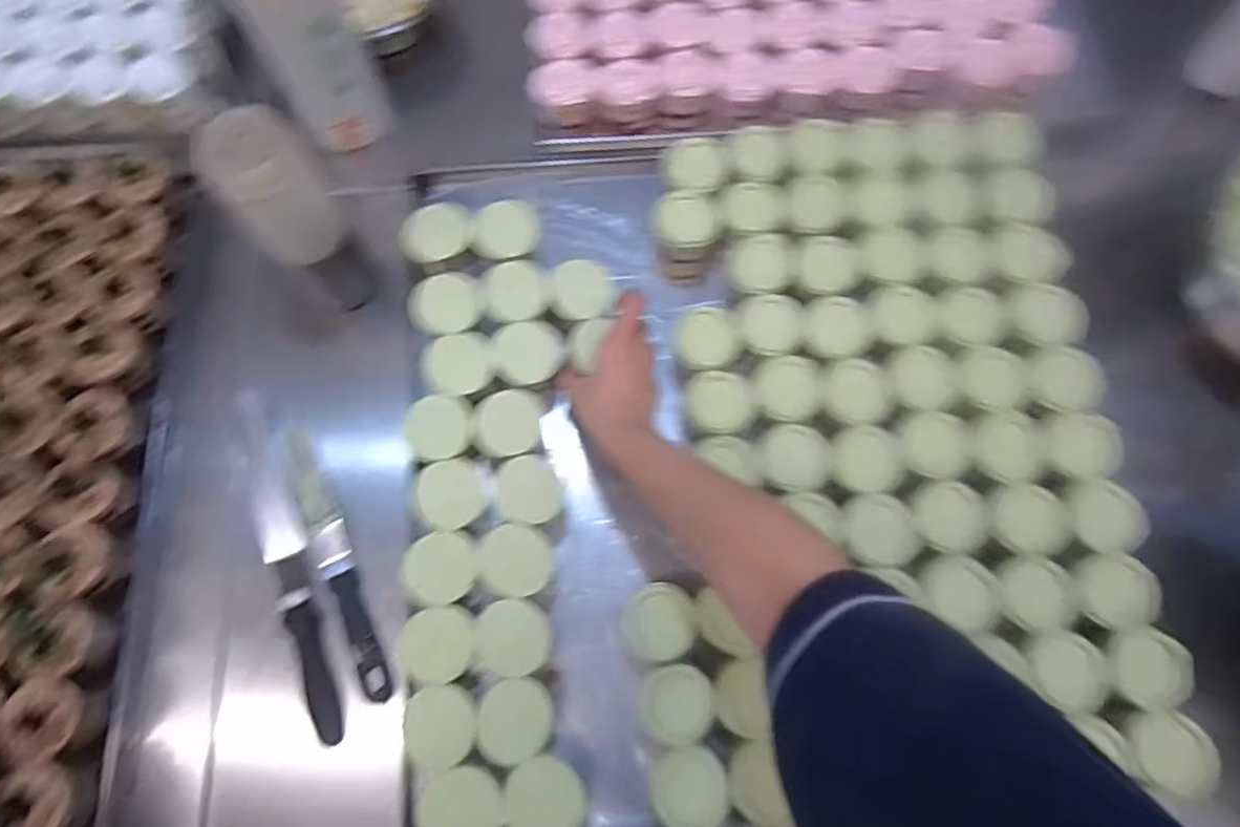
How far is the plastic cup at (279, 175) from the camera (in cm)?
55.6
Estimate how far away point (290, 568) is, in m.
0.586
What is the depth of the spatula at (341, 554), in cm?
60.6
